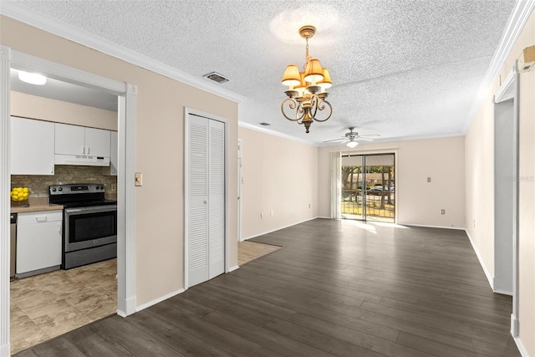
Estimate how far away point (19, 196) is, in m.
3.818
